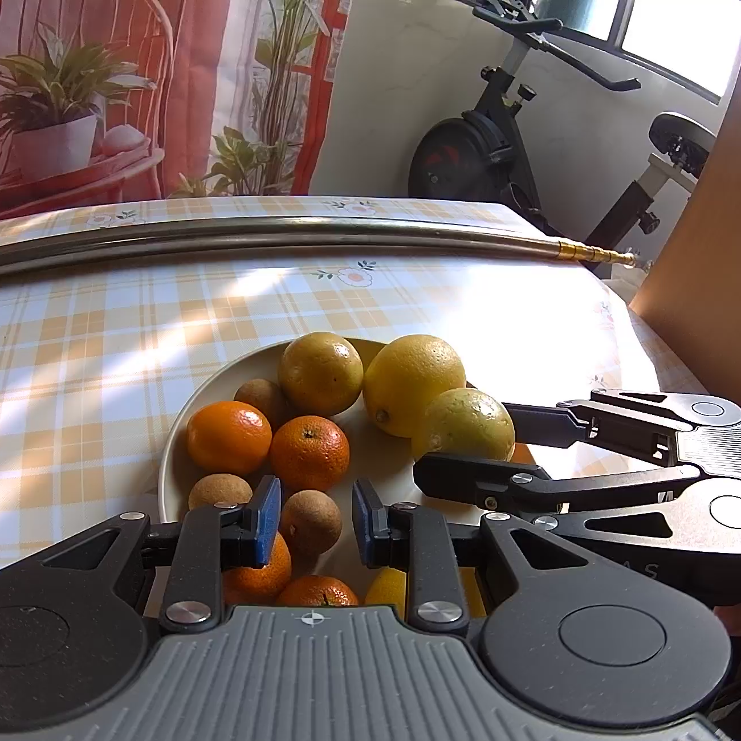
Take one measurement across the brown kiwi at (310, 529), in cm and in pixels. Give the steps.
Actual size ≈ 2.7 cm
Edge pixels: (310, 489), (310, 556)
Size in the image = 556 - 489 = 67 px
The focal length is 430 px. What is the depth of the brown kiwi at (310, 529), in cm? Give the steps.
Distance from the camera = focal length · actual size / size in the image = 430 · 2.7 / 67 = 17.3 cm
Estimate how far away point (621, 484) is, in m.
0.11
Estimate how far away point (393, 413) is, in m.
0.21
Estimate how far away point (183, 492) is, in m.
0.18
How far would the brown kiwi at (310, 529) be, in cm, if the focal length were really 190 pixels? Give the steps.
Distance from the camera = focal length · actual size / size in the image = 190 · 2.7 / 67 = 7.7 cm
